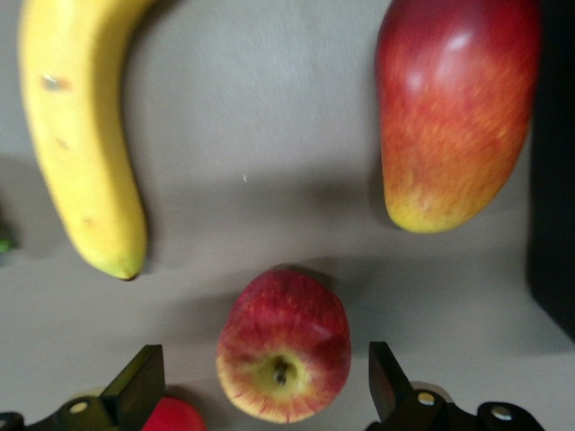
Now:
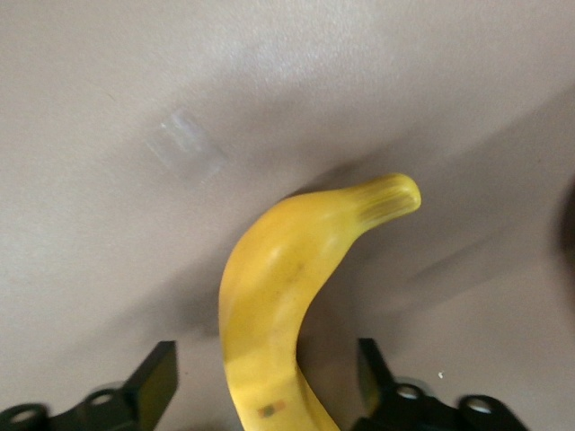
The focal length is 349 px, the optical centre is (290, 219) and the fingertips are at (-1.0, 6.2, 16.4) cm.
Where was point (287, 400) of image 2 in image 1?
[75, 85]
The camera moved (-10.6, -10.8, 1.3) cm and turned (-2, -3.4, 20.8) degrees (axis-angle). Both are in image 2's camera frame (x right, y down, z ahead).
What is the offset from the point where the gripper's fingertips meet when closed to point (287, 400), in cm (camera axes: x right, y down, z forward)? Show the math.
Same point in image 1: (75, 85)
Lens distortion: small
Without the rotation = (75, 85) rotated by (2, 3.4, -20.8) degrees = (66, 156)
Shift in y = 156 − 400 = -244 px
Pixels from centre = 156 − 219 = -63 px
Depth = (focal length × move down − pixels from centre × move ahead) / shift = (349 × (-10.8) − (-63) × 1.3) / (-244) = (-3769.2 − (-81.9)) / (-244) = -3687.3 / (-244) = 15.1 cm
Right of the camera = (x − centre x) × depth / focal length = (287 − 290) × 15.1 / 349 = -0.1 cm
Down from the camera = (y − centre y) × depth / focal length = (400 − 219) × 15.1 / 349 = 7.8 cm
Offset = (right, down, depth) − fingertips = (-0.1, 7.8, 15.1) − (-1.0, 6.2, 16.4) = (0.9, 1.6, -1.3) cm
If I closed now, would that point be between the fingertips? maybe
